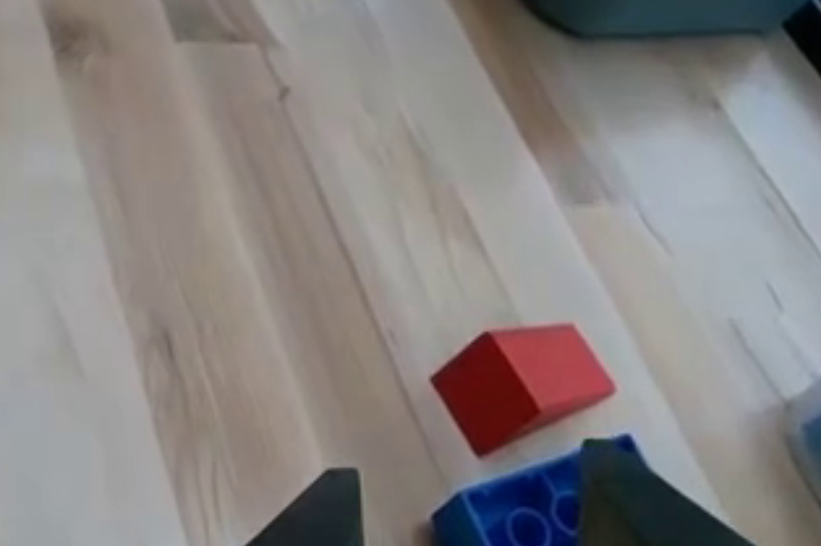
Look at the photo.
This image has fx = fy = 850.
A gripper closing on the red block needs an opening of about three centimetres.
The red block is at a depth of twenty-five centimetres.
